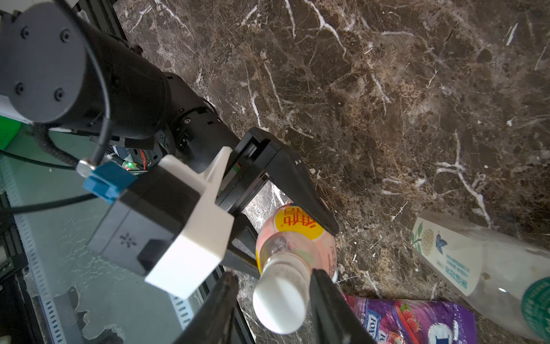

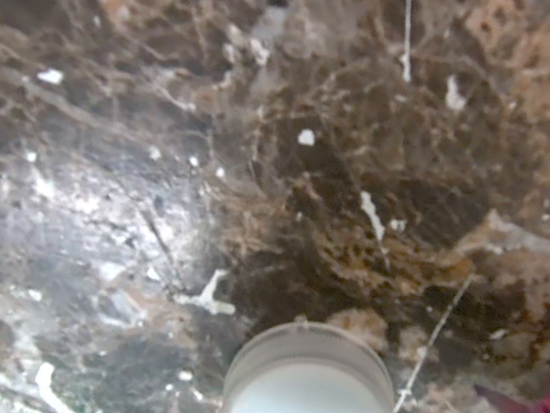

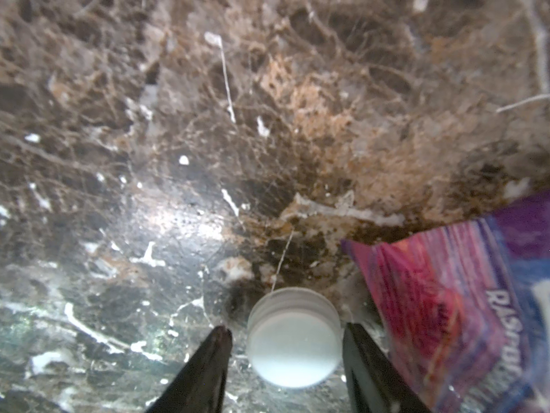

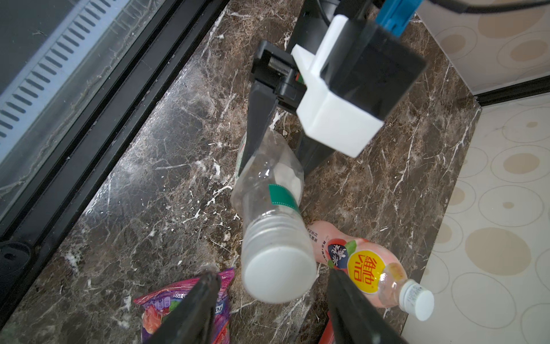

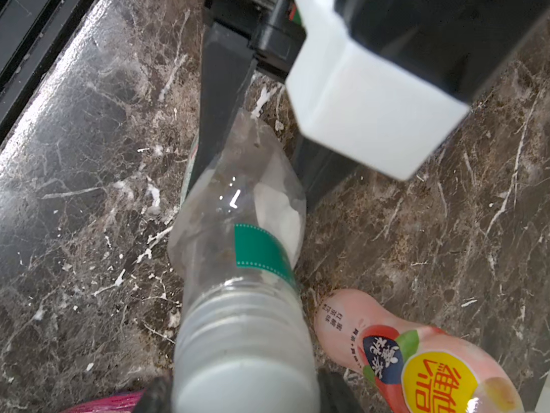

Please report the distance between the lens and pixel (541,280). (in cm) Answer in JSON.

{"result_cm": 50.4}

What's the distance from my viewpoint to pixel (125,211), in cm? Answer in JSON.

{"result_cm": 28.8}

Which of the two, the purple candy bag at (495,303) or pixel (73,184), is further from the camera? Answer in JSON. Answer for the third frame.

{"result": "pixel (73,184)"}

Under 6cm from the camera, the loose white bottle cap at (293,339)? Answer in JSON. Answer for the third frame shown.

{"result": false}

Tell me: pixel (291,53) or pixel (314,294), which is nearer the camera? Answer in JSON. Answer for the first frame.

{"result": "pixel (314,294)"}

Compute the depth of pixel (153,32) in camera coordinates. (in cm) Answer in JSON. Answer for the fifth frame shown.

{"result_cm": 28.9}

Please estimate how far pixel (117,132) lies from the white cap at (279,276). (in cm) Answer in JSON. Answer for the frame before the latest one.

{"result_cm": 30.5}

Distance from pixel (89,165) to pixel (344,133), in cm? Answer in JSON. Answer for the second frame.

{"result_cm": 5.4}

